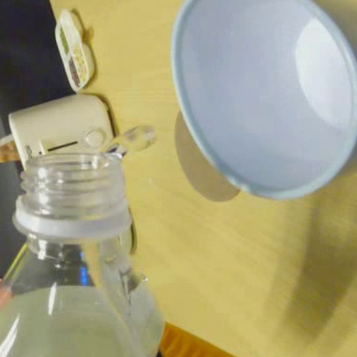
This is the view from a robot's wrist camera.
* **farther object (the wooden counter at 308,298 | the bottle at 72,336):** The wooden counter
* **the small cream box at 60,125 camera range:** 43.0 cm
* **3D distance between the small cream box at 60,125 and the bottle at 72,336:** 41.3 cm
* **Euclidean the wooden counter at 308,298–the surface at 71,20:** 58.6 cm
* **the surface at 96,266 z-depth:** 8.3 cm
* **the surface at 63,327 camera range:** 7.4 cm
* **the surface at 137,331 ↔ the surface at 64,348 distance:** 2.5 cm
